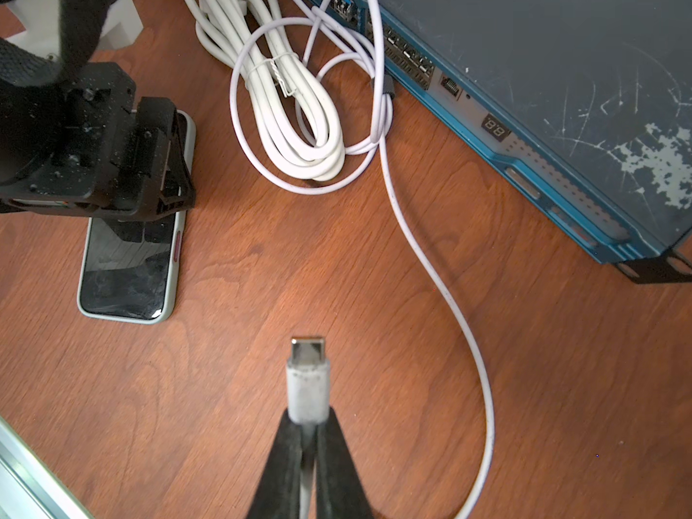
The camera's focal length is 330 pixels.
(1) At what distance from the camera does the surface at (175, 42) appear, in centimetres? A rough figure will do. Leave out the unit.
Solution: 25
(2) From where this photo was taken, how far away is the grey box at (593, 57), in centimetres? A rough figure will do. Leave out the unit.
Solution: 19
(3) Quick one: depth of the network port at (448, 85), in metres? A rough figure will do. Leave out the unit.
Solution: 0.20
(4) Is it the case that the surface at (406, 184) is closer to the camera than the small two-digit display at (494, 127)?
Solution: no
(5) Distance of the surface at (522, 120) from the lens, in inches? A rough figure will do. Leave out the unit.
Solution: 7
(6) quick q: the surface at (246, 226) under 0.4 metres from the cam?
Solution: yes
